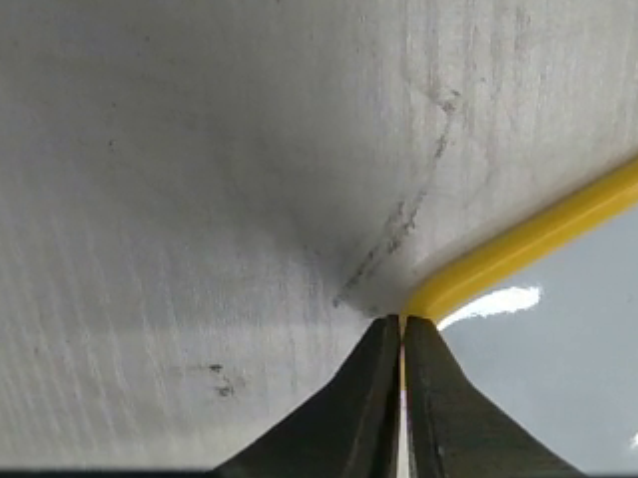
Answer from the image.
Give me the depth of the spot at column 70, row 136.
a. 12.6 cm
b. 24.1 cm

a

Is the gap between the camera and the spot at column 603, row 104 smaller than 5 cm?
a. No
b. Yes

a

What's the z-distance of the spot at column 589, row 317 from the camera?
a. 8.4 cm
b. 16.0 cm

b

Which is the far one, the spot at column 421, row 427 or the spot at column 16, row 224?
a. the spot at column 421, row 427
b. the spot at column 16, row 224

b

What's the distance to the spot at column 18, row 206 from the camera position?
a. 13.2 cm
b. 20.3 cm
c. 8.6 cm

a

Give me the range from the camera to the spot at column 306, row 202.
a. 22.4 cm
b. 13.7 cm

b

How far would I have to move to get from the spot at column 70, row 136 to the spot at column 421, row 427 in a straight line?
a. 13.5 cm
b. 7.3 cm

b

